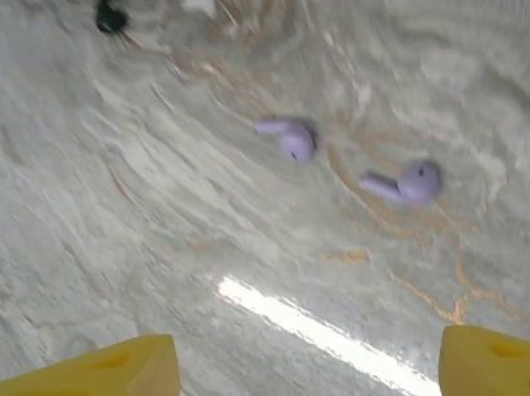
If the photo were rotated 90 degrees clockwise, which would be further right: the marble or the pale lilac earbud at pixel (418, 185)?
the marble
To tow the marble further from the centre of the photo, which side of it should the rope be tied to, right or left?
right
